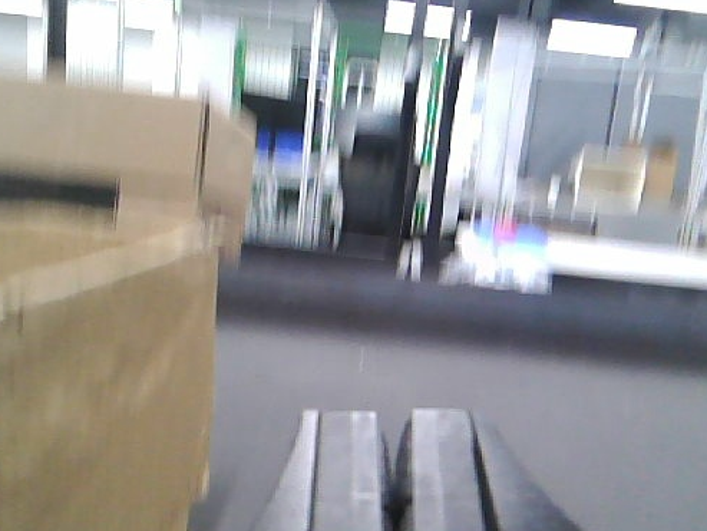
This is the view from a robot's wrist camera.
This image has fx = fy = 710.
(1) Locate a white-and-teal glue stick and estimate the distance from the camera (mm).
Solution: No white-and-teal glue stick in this image.
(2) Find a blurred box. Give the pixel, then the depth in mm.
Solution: (65,381), 225 millimetres
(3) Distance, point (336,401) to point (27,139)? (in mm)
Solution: 605
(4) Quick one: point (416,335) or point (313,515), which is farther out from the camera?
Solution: point (416,335)
